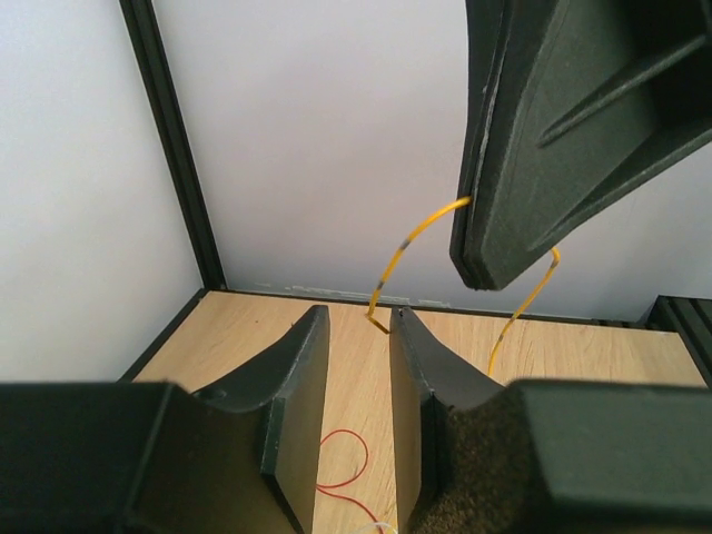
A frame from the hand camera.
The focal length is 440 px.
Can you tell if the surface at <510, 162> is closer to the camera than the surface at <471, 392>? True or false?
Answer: false
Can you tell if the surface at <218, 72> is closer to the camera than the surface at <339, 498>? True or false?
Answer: false
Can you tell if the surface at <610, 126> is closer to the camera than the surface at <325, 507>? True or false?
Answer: true
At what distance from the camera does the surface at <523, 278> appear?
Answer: 26.5 inches, roughly.
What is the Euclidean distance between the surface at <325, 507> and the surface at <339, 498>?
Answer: That's roughly 0.6 inches.
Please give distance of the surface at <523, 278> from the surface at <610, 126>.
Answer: That's roughly 23.2 inches.
